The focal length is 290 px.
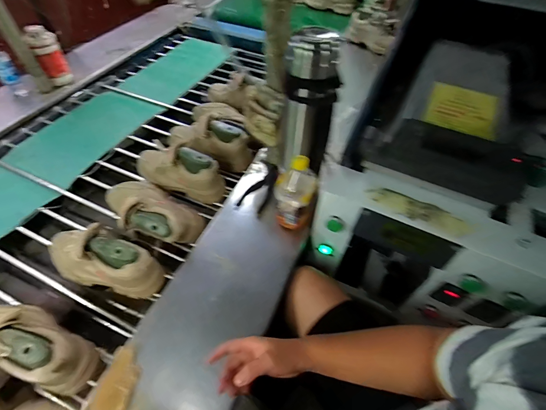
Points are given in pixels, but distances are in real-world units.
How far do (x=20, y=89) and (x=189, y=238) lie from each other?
103.5 cm

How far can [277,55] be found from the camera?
2.081ft

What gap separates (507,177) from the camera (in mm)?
614

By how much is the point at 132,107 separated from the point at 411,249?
3.743 ft

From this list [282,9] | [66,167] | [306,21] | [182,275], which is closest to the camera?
[282,9]

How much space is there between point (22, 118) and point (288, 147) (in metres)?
1.093

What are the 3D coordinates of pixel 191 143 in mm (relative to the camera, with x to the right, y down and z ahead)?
(-257, -192, 893)

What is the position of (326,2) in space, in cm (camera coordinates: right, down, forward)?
(34.6, -131.4, 185.4)

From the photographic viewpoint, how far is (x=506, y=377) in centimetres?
23.2

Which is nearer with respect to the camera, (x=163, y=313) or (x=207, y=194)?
(x=163, y=313)

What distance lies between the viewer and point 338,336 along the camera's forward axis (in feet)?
1.511

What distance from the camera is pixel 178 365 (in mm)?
570

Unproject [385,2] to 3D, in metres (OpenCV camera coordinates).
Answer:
(0.831, -1.491, 2.105)

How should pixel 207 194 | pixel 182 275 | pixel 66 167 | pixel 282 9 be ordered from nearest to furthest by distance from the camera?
pixel 282 9 → pixel 182 275 → pixel 207 194 → pixel 66 167

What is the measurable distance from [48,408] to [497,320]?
867 millimetres

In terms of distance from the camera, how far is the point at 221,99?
44.49 inches

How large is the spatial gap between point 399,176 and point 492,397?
19.13 inches

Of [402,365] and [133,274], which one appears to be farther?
[133,274]

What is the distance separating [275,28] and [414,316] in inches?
33.37

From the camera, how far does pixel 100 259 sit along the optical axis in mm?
609

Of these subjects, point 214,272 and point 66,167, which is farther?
point 66,167

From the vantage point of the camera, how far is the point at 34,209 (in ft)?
2.709

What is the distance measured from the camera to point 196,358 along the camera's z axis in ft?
1.918
